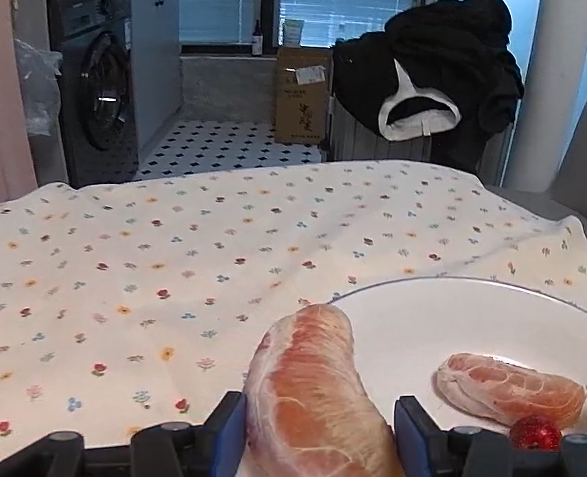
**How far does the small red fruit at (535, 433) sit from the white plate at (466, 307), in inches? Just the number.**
3.0

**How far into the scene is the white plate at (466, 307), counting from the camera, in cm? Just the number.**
24.3

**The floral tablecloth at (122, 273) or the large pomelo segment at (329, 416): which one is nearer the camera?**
large pomelo segment

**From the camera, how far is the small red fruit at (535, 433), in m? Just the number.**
0.183

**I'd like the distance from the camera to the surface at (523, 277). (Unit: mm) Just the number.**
310

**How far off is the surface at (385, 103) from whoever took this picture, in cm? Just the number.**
108.1

